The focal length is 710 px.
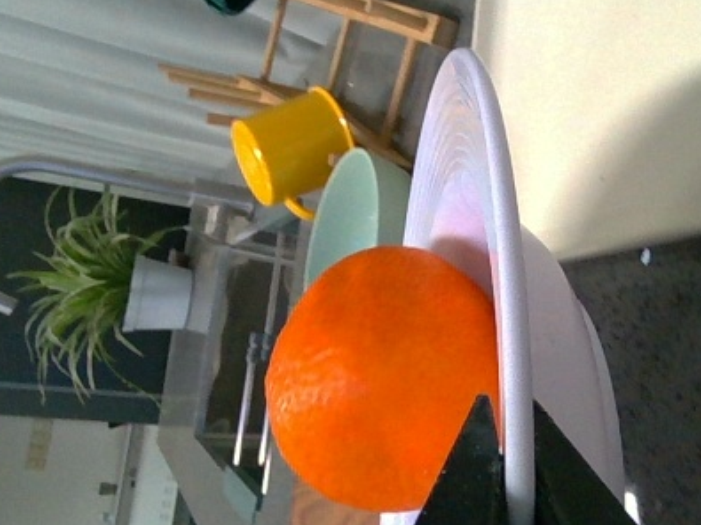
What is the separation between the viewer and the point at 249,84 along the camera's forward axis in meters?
0.68

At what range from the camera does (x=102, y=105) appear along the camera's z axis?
120.2 centimetres

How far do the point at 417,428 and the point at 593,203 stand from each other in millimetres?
175

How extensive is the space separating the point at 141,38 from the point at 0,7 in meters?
0.14

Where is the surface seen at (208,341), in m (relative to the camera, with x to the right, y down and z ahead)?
(-0.267, 0.150, 1.386)

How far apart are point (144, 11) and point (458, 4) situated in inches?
18.28

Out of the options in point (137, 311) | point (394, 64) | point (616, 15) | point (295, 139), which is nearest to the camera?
point (616, 15)

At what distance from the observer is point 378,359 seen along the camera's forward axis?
6.02 inches

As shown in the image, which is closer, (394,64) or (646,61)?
(646,61)

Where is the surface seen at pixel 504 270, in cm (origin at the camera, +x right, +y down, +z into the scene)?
(2.0, 0.1, 9.0)

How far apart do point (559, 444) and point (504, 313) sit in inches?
0.69

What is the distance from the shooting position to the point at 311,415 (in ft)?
0.52

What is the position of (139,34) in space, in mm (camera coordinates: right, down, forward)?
(-239, -261, 832)

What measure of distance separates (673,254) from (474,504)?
200 millimetres

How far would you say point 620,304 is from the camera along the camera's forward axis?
268 mm

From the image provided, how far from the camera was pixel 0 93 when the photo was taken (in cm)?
113.0

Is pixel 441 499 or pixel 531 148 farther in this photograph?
pixel 531 148

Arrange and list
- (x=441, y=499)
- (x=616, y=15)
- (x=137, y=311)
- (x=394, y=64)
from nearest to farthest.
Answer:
(x=441, y=499) → (x=616, y=15) → (x=394, y=64) → (x=137, y=311)

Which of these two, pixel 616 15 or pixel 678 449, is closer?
pixel 678 449

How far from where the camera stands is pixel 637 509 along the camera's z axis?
243mm

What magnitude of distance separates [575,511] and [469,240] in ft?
0.39

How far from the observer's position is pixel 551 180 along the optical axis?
326 millimetres

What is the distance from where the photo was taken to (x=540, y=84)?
350 millimetres
